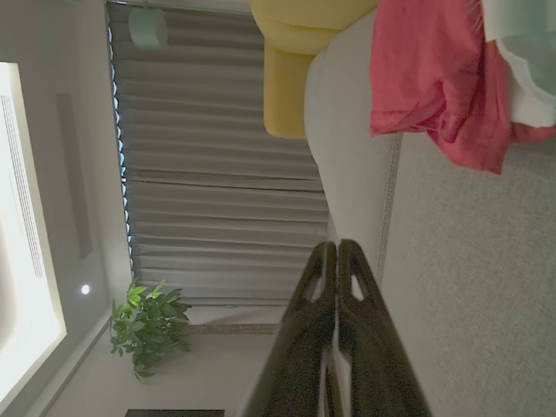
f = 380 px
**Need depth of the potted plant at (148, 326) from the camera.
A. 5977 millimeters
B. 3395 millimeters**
B.

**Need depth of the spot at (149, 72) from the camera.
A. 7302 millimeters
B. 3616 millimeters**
B.

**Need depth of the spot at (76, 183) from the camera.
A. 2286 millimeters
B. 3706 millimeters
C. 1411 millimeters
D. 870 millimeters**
B.

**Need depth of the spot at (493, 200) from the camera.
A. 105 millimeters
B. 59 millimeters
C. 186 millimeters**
C.

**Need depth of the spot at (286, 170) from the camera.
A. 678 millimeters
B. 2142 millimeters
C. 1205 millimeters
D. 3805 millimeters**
D.

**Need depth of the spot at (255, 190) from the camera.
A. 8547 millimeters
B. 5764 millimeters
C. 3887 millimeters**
C.

